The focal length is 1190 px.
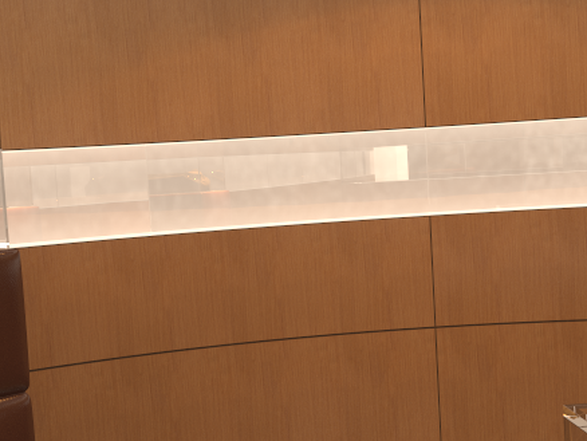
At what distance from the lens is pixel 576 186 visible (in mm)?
5431

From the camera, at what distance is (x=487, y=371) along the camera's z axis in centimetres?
551

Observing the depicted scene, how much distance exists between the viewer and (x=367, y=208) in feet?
17.9

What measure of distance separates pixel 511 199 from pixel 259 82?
49.8 inches

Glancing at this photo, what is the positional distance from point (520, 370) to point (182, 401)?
156cm

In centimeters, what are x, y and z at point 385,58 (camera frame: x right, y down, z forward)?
(41, -73, 543)

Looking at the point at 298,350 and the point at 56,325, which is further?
the point at 298,350

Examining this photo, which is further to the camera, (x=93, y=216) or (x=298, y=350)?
(x=298, y=350)

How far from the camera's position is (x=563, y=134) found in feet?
17.8

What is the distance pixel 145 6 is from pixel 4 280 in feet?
5.59

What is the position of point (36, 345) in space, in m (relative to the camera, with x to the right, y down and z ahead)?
(-1.07, 0.52, 4.91)

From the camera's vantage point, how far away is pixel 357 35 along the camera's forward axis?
5.41 meters

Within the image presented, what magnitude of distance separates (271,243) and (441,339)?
913mm

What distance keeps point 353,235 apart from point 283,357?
0.64 meters

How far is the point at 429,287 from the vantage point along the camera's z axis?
5487 millimetres

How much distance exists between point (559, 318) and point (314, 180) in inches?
50.7

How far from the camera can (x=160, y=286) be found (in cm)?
519

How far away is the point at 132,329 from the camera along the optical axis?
5.13 m

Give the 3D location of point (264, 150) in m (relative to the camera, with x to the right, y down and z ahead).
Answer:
(-0.13, -0.31, 5.34)

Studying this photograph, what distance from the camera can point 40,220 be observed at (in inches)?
194

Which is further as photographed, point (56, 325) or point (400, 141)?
point (400, 141)
